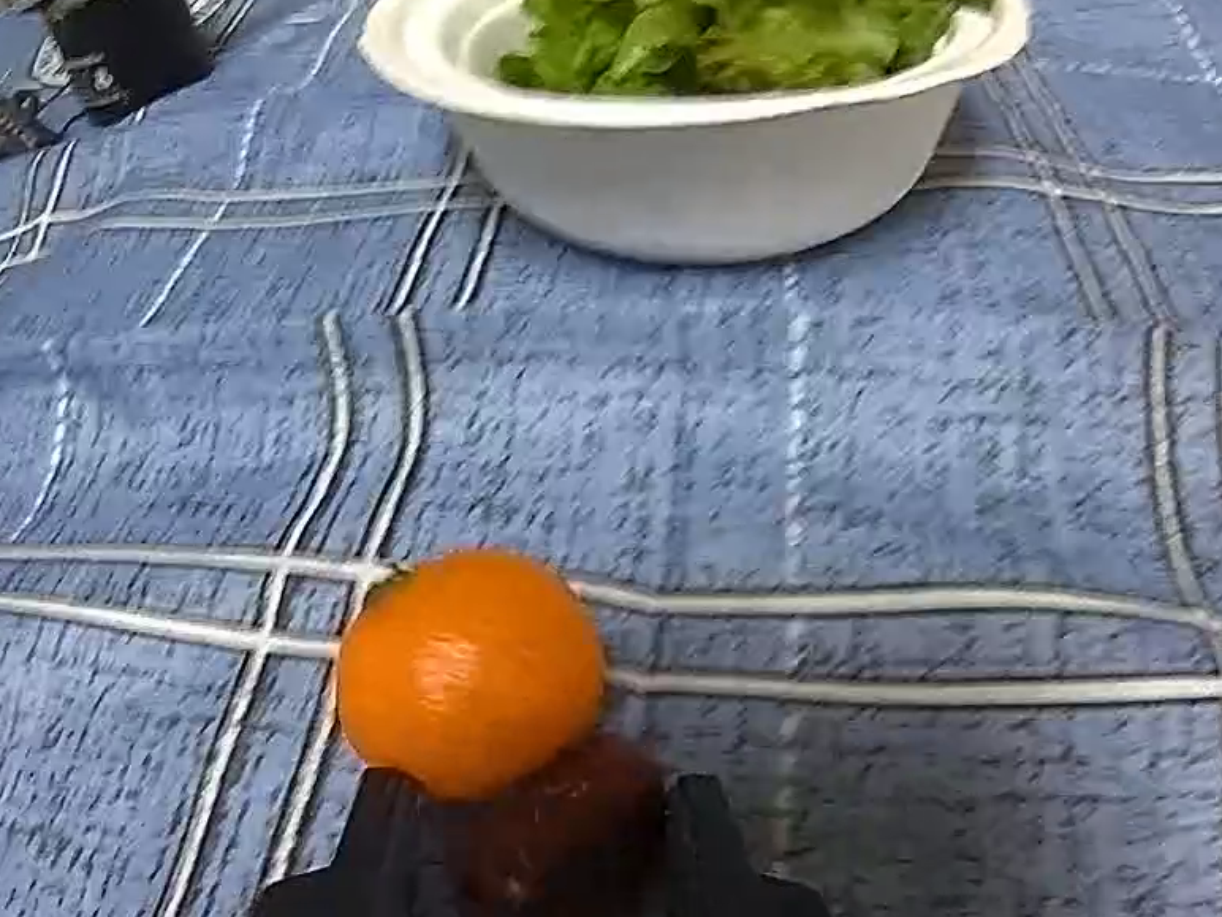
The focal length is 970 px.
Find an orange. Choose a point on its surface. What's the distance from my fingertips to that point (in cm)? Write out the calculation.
Where the fingertips would meet: pixel (537, 814), depth ≈ 12.9 cm
Orange: pixel (469, 665), depth ≈ 11.4 cm
Forward = object depth - fingertip depth = 11.4 - 12.9 = -1.5 cm
Right of the fingertips ≈ -0.8 cm
Down from the fingertips ≈ -2.2 cm
Total distance = sqrt(forward^2 + right^2 + down^2) = sqrt((-1.5)^2 + (-0.8)^2 + (-2.2)^2) = 2.8 cm
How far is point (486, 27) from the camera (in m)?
0.22
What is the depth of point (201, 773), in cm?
14.4
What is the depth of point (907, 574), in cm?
14.2
